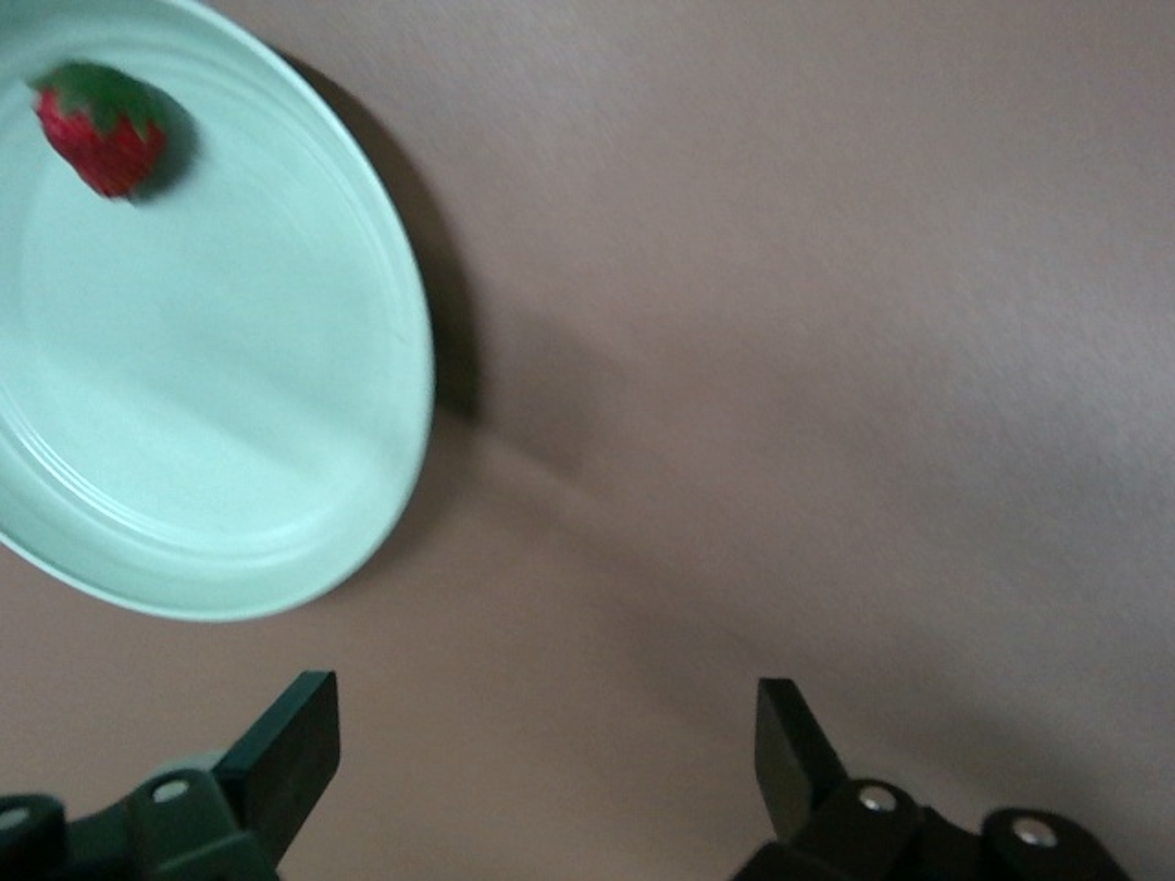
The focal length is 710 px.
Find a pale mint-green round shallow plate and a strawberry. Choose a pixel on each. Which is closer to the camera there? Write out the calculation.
Pale mint-green round shallow plate: at (217, 344), depth ≈ 23.8 cm
Strawberry: at (100, 118), depth ≈ 19.6 cm
Comparison: 19.6 < 23.8
Closer to the camera: strawberry
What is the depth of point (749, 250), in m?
0.208
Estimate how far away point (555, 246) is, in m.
0.215
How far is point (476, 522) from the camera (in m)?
0.250
